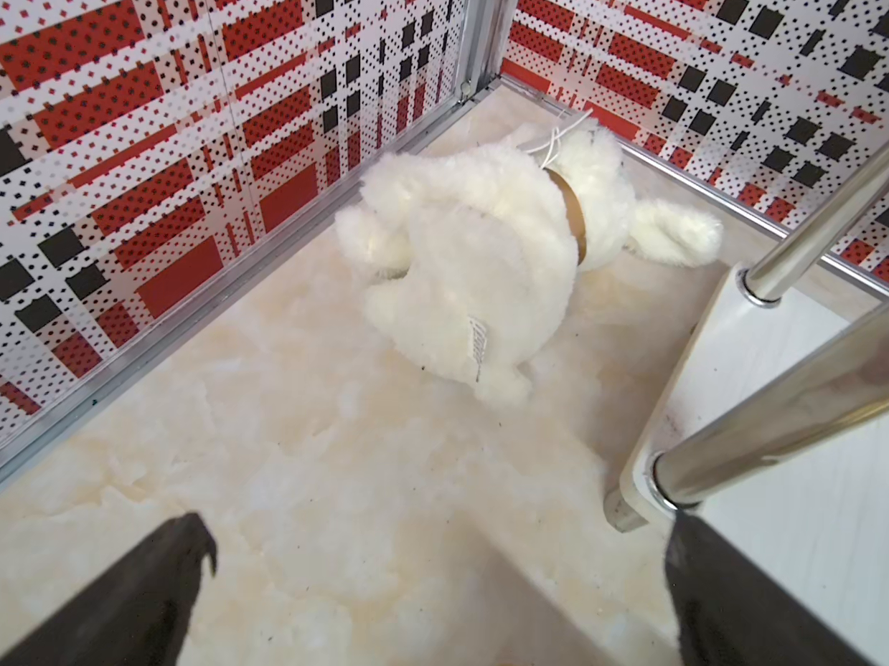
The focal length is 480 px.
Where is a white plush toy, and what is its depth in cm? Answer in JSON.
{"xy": [476, 229], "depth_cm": 27.0}
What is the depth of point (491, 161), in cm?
30.9
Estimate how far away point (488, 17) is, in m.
0.532
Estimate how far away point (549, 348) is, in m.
0.368
